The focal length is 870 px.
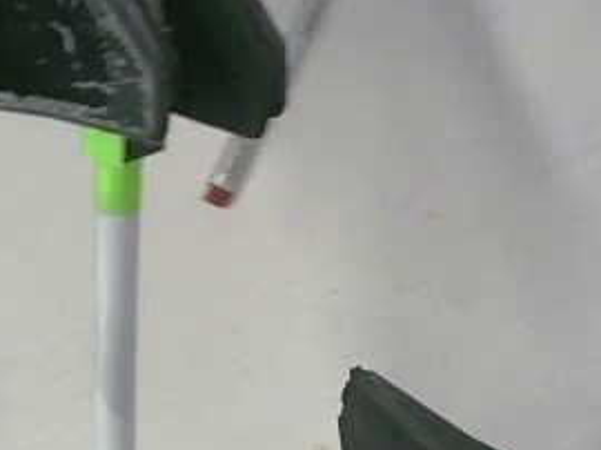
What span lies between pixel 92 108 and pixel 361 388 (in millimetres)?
63

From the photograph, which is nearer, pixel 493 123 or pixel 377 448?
pixel 377 448

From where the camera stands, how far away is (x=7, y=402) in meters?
0.387

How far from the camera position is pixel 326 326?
1.049 feet

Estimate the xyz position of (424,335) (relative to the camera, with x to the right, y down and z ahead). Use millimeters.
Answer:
(41, 38, 302)

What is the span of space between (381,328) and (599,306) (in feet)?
0.230

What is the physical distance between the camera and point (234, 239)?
0.347 metres

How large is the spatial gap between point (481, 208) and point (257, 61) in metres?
0.176

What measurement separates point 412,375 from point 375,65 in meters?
0.116

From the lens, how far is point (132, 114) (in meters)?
0.134

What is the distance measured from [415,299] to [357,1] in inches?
4.70

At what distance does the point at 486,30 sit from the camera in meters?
0.318

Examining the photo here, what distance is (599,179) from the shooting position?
28.8 centimetres

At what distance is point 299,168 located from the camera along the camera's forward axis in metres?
0.341

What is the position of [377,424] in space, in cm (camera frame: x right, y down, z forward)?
(1.1, 2.9, 12.7)

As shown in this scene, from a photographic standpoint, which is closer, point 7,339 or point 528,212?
point 528,212

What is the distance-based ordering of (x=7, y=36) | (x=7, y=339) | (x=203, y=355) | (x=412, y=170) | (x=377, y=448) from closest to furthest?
(x=377, y=448)
(x=7, y=36)
(x=412, y=170)
(x=203, y=355)
(x=7, y=339)

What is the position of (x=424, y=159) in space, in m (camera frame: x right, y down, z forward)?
(0.042, -0.023, 0.318)

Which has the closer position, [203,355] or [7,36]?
[7,36]

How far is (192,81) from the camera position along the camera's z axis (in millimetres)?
151

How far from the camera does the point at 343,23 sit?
347mm

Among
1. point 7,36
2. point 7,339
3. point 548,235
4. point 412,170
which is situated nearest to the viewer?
point 7,36

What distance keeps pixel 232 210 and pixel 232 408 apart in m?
0.079
